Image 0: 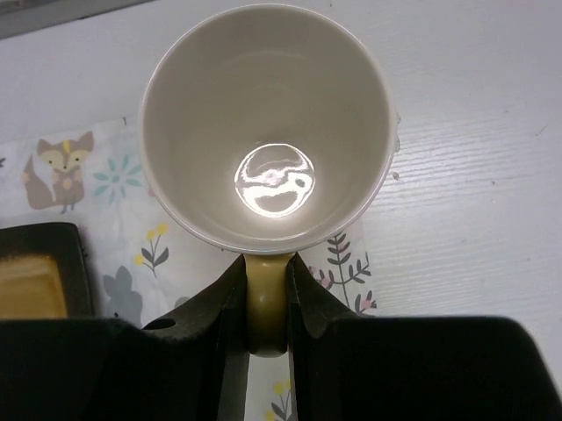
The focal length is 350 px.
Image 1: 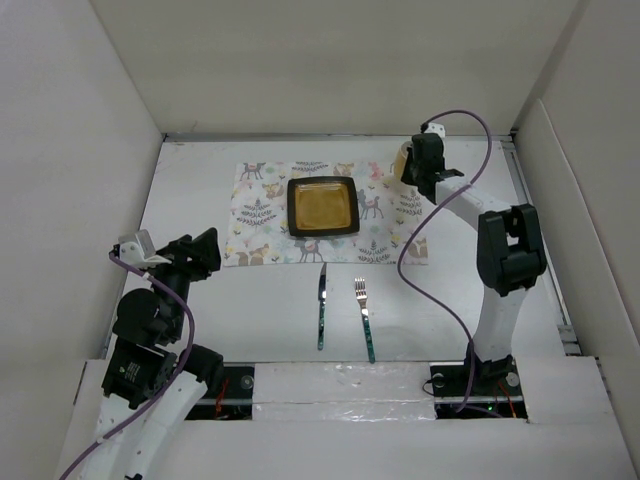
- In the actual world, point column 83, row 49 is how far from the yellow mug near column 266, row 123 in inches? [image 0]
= 8.5
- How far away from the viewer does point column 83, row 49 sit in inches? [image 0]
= 10.9
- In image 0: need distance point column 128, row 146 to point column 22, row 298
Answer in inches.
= 5.5
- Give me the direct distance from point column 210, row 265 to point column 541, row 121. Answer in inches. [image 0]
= 9.5
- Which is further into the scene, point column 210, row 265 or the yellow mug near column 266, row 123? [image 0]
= point column 210, row 265
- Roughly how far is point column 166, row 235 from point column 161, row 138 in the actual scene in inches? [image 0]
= 5.8
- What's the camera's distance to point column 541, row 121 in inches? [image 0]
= 8.9
